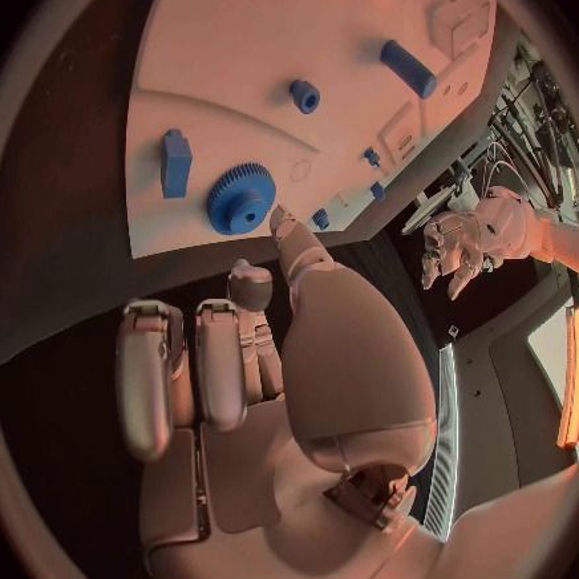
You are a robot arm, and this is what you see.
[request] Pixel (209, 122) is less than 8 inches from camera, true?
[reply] yes
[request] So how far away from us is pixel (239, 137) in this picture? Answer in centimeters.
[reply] 9.9 centimeters
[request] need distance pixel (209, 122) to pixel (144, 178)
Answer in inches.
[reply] 1.9 inches
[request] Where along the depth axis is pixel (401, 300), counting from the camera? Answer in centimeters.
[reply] 174.7 centimeters
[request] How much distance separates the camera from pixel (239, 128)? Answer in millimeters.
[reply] 93 millimeters
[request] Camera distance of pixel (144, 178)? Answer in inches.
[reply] 3.1 inches
